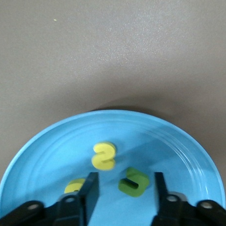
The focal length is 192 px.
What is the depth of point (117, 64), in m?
0.166
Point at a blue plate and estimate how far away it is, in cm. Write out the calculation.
Position in the image: (185, 147)
Opposite edges: (7, 168), (216, 168)
Span in the image = 216 - 7 = 209 px
True span: about 17.1 cm
Distance from the camera = focal length * true span / span in the image = 192 * 17.1 / 209 = 15.7 cm
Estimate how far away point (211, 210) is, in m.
0.102
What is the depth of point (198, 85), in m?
0.172
